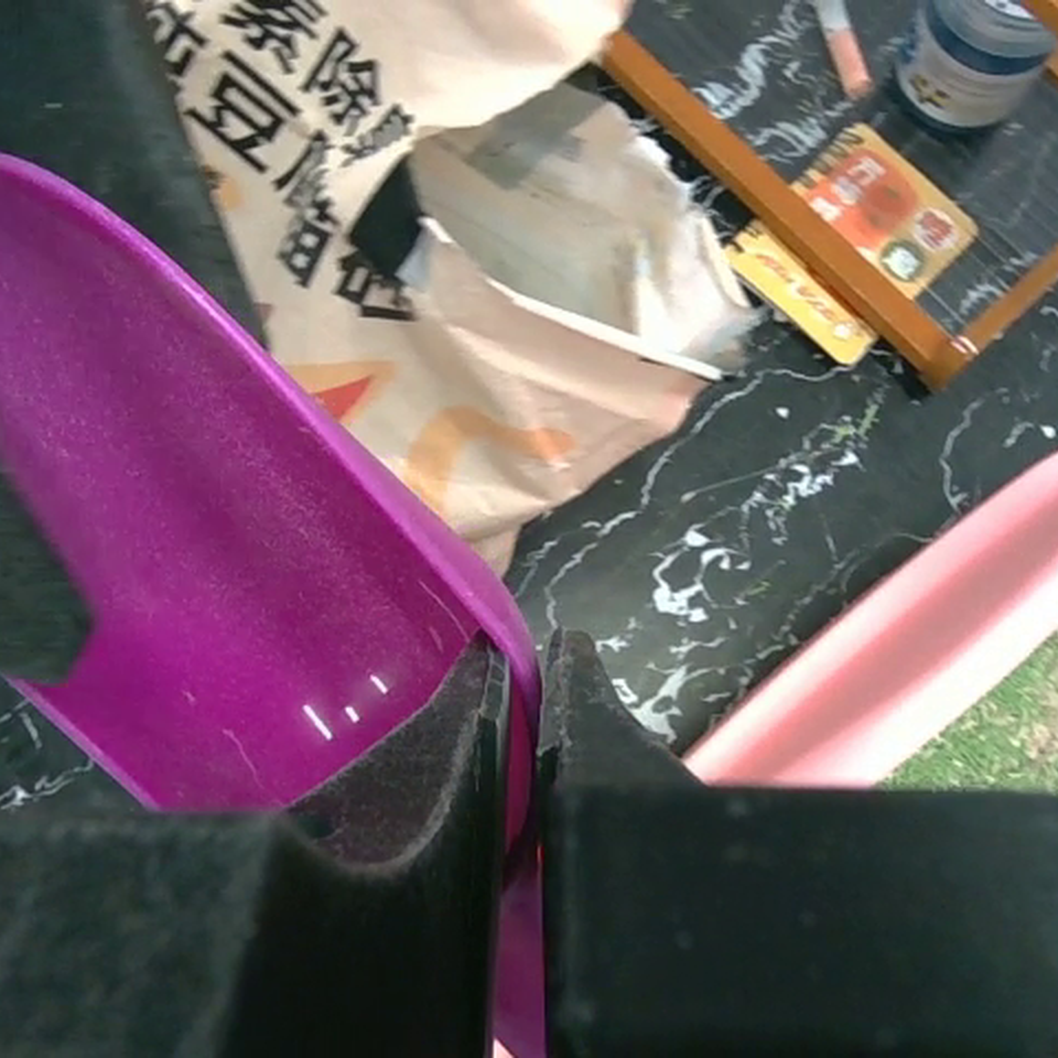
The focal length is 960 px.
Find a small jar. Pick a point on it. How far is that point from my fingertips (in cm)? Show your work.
Where the fingertips would meet: pixel (530, 652), depth ≈ 14.9 cm
Small jar: pixel (979, 45), depth ≈ 41.1 cm
Ahead = object depth − fingertip depth = 41.1 − 14.9 = 26.2 cm
Right of the fingertips ≈ 18.1 cm
Down from the fingertips ≈ -23.2 cm
Distance = √(ahead² + right² + down²) = √(26.2² + 18.1² + (-23.2)²) = 39.4 cm
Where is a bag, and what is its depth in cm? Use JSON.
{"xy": [512, 362], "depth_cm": 25.9}
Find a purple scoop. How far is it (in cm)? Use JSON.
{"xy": [289, 596], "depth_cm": 14.0}
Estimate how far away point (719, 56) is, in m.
0.48
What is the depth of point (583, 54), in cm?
23.0
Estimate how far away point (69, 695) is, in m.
0.13
